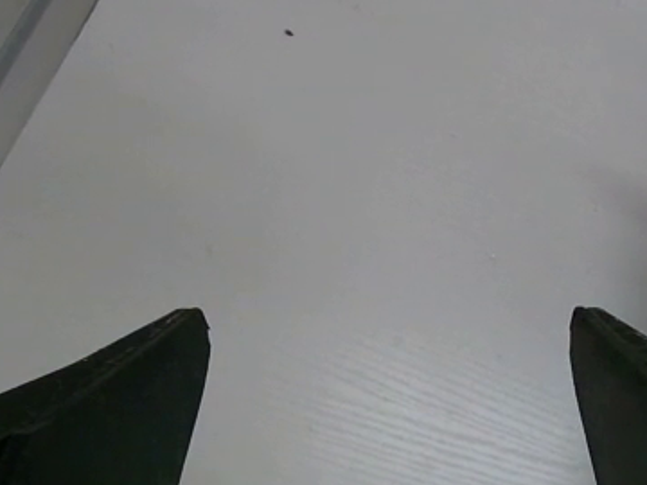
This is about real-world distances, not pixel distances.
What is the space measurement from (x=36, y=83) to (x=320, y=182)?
0.493ft

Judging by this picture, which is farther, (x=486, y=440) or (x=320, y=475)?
(x=486, y=440)

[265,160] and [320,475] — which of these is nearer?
[320,475]

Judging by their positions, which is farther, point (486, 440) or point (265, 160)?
point (265, 160)

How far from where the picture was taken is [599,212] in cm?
41.3

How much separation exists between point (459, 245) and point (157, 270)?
0.16 m

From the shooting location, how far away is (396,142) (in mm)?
397

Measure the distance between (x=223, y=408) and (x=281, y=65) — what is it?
188 mm

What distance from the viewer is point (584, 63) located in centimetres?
44.8

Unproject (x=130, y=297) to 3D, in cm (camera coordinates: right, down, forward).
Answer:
(-8.9, 2.6, 34.0)

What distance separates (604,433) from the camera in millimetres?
118

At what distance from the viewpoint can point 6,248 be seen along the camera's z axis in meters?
0.34

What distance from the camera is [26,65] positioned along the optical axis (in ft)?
1.24

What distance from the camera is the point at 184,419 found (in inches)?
5.53

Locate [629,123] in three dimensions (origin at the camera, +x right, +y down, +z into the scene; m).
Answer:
(0.201, -0.079, 0.440)

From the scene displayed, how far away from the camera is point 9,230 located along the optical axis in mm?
338

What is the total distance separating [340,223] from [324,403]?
9.4 centimetres

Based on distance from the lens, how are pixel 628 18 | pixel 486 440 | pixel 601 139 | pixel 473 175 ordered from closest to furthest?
pixel 486 440 < pixel 473 175 < pixel 601 139 < pixel 628 18

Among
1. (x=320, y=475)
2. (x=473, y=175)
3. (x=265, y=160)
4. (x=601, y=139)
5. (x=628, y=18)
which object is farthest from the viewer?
(x=628, y=18)

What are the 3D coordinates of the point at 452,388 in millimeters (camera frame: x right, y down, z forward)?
(67, 76, 358)

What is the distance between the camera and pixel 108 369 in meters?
0.11

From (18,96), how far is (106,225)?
0.277ft

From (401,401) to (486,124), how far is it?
17.4cm
